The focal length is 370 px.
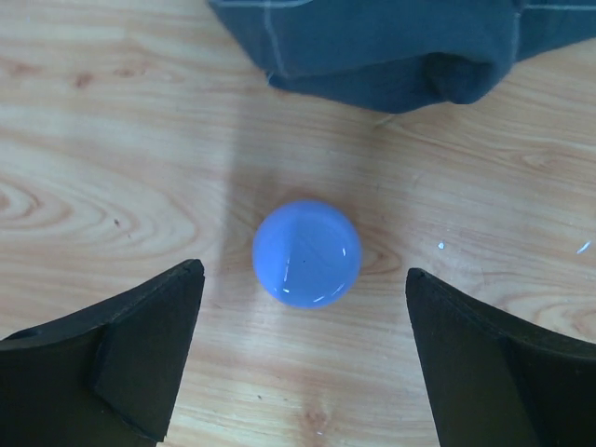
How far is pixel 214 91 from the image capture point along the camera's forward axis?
0.551 feet

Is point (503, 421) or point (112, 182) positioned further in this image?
point (112, 182)

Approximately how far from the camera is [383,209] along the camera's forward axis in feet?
0.558

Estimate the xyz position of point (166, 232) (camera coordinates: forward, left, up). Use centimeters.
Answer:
(18.3, 6.9, -0.3)

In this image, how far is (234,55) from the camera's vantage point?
0.164 m

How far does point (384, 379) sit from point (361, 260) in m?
0.064

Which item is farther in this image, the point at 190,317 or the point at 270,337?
the point at 270,337

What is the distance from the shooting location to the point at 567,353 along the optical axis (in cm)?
6.4

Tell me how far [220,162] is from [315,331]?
0.316 feet

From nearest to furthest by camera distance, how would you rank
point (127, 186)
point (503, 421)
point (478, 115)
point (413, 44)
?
point (503, 421) < point (413, 44) < point (478, 115) < point (127, 186)

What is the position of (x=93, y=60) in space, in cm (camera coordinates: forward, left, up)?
(17.1, 10.0, 7.9)

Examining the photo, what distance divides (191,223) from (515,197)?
15.3 cm

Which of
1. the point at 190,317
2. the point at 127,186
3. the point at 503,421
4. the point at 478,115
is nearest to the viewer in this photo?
the point at 503,421

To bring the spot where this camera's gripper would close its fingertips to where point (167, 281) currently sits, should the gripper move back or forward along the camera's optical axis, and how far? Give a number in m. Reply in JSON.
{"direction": "back", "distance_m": 0.031}

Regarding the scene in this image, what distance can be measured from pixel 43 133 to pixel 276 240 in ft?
0.432

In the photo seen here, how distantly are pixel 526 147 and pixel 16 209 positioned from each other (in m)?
0.253

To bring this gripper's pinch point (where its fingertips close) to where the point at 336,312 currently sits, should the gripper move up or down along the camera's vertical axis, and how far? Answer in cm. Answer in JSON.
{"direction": "down", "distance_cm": 2.4}

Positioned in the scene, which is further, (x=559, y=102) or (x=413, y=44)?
(x=559, y=102)

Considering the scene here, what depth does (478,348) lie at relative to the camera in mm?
84

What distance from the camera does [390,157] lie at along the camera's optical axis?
166 millimetres

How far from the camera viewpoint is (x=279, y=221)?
157mm

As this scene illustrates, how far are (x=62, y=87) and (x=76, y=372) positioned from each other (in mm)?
159

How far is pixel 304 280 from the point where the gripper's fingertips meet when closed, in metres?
0.010

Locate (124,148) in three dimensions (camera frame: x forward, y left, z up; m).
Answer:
(0.177, 0.088, 0.038)

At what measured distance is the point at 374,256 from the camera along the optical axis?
0.175 meters

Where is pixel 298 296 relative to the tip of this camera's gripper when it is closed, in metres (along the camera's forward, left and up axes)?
(0.012, 0.002, -0.012)

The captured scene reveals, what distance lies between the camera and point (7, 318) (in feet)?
0.660
